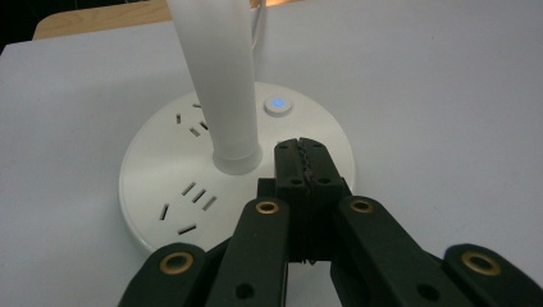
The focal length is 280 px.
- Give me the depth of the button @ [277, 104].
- 15.7 cm
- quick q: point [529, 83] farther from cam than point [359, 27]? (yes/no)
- no
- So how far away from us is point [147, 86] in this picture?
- 21.4 cm
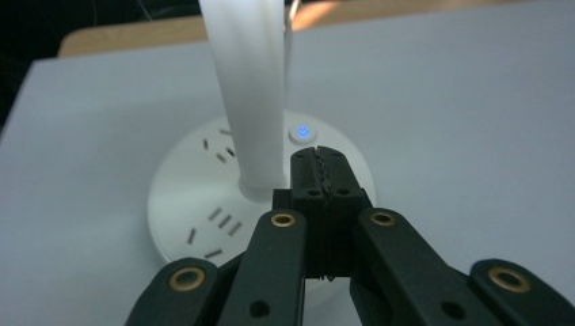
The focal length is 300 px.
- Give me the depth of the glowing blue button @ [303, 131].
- 17.3 cm
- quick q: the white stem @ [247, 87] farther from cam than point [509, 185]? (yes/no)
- no
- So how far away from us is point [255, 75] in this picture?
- 9.1 cm
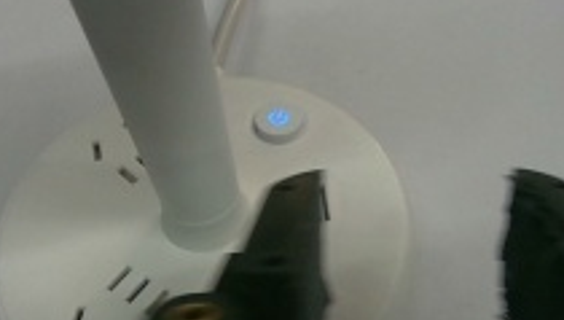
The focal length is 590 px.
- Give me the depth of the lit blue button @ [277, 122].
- 18.8 cm
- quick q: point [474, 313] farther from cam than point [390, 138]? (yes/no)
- no
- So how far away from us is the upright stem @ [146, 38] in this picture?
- 11.0 cm
